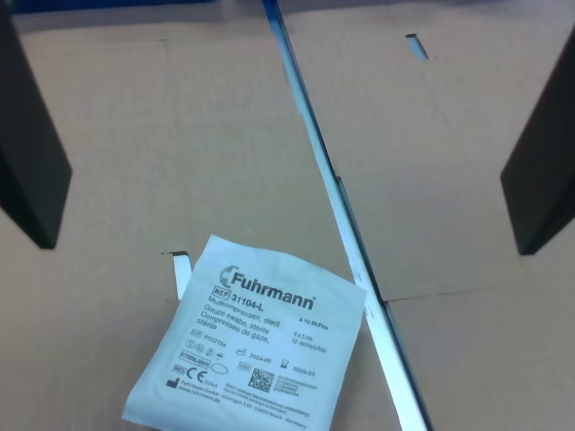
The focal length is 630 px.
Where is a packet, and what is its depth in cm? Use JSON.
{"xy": [242, 380], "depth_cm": 24.0}
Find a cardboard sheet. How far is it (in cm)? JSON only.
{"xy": [177, 120], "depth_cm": 36.7}
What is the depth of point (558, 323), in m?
0.293
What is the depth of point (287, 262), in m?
0.269
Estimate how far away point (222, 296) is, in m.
0.261
